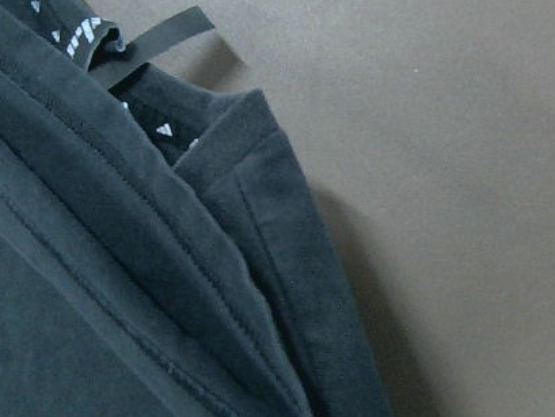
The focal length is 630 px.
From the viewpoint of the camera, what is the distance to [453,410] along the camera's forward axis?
0.703ft

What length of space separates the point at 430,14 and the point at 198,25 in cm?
9.2

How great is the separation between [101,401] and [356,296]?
100 millimetres

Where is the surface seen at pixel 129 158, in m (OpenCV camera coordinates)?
(-0.053, -0.018, 0.228)

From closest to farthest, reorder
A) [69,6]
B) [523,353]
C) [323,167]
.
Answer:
[523,353]
[323,167]
[69,6]

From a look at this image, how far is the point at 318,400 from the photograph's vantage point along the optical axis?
203mm

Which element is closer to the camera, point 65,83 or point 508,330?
point 508,330

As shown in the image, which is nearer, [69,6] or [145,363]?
[145,363]

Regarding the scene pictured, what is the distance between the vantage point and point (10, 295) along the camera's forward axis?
0.25 meters

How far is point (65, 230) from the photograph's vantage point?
229 mm

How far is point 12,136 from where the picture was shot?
245 mm

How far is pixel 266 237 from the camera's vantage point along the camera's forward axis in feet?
0.70

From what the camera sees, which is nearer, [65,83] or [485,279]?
[485,279]

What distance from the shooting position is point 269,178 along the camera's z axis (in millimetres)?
215

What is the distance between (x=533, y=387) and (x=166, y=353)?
0.12 m

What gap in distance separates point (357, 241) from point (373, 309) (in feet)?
0.08

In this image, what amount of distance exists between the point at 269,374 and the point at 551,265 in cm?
10.1

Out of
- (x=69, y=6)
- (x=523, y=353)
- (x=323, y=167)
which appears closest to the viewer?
(x=523, y=353)

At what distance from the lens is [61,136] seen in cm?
23.7

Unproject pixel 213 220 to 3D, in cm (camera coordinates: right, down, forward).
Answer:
(-2.1, 0.4, 21.3)

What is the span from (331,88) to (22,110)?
12.0 cm

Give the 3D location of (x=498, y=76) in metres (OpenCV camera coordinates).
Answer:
(0.079, -0.047, 0.218)

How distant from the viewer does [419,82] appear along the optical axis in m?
0.23
